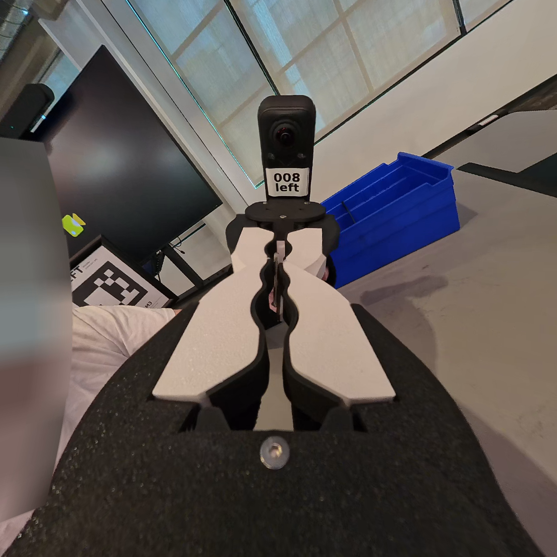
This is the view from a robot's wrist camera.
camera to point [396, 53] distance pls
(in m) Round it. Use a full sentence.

The estimated depth of point [396, 53] from the camera is 2.24 meters.

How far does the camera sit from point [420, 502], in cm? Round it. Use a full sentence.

Point [420, 502] appears at a camera distance of 4 centimeters.

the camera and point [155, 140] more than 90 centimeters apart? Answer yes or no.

Yes

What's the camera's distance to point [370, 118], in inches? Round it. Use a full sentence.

From the lens, point [370, 118] is about 95 inches away.

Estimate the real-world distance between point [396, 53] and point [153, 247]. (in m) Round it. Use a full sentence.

The estimated distance from point [153, 247] to point [396, 53] is 2.70 meters.

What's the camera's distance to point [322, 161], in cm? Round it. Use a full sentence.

In this image, the depth of point [322, 161] is roughly 265 centimeters.

